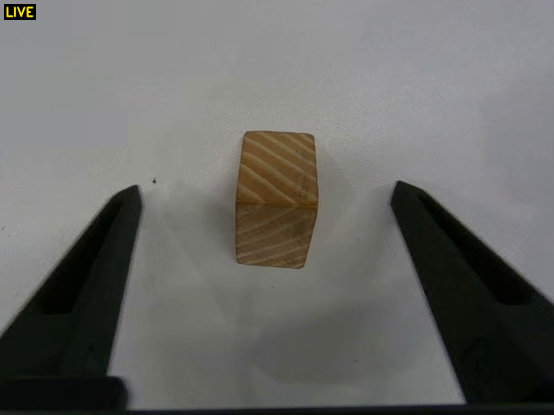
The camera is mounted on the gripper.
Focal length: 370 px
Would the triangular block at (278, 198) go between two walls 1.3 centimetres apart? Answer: No
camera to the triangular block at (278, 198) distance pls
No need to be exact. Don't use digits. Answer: Eleven centimetres
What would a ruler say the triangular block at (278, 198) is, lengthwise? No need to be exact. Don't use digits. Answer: Five centimetres
